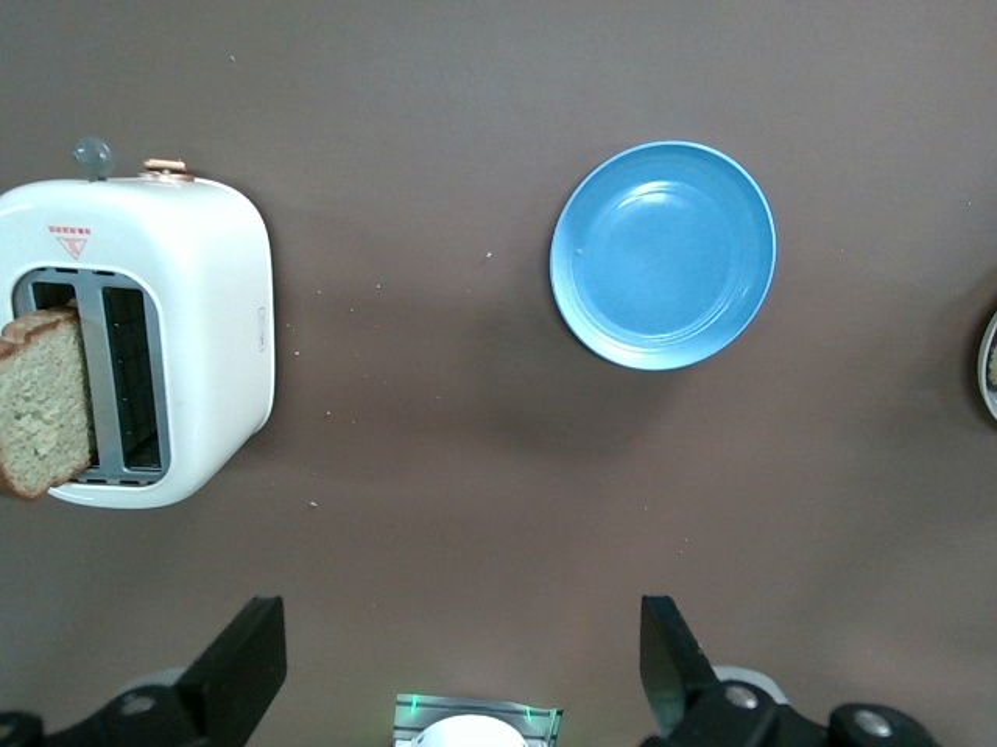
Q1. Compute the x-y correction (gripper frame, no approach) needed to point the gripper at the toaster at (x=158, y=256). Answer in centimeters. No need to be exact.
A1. left by 20 / up by 12

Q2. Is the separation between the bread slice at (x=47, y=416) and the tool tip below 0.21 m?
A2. no

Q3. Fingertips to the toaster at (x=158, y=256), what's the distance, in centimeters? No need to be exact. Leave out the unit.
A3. 32

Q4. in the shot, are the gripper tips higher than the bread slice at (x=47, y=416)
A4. no

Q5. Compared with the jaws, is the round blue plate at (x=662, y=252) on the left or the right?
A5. right

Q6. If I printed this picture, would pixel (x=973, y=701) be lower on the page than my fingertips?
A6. yes

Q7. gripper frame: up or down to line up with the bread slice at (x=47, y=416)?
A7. up

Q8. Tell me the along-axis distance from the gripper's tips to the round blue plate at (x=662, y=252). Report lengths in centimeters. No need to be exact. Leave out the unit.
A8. 39

